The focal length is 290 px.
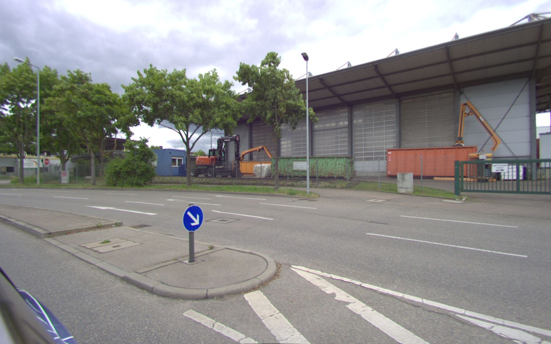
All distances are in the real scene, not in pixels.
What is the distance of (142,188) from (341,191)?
16.2 metres

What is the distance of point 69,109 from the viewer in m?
26.3

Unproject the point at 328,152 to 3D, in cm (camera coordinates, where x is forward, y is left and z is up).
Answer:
(3327, -665, 216)

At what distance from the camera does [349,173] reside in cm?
2217

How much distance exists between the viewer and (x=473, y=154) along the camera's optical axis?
2181 centimetres

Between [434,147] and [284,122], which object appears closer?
[284,122]

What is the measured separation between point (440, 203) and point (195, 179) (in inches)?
885

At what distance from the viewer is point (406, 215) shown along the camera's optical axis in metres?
9.67

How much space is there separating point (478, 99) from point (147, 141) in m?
29.1

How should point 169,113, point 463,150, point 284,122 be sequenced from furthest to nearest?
1. point 463,150
2. point 169,113
3. point 284,122

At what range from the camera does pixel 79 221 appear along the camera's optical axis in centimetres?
803

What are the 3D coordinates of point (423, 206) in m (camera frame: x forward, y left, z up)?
(11.78, -6.26, -1.41)

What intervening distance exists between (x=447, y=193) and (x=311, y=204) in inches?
290

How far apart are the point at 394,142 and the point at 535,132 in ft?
34.1

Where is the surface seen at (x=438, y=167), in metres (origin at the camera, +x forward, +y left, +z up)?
(23.42, -13.69, 0.25)

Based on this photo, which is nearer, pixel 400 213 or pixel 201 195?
pixel 400 213

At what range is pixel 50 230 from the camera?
6.92 m

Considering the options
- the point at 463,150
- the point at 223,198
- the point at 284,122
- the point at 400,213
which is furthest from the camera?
the point at 463,150

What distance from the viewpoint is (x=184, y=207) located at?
40.4ft

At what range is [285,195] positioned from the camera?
17025 millimetres

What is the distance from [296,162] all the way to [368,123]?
37.6 ft

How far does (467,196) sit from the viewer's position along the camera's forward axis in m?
14.2
